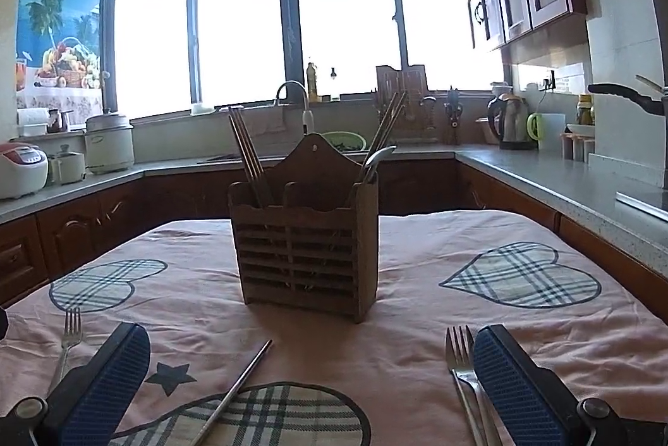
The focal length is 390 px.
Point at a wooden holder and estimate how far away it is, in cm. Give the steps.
Pixel: (303, 249)
Edges: (306, 309), (311, 133)
Span in pixels = √((311 - 306)² + (309 - 133)²) = 176 px
True span ≈ 19.5 cm
Depth = focal length × true span / span in pixels = 390 × 19.5 / 176 = 43.2 cm
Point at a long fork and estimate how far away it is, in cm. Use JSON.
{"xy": [495, 441], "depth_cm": 19.6}
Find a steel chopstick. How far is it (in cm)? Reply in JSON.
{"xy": [200, 435], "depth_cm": 22.8}
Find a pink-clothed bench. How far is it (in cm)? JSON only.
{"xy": [584, 346], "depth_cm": 25.8}
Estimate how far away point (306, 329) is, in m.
0.376
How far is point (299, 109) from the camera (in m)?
2.126
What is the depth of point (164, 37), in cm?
235.5
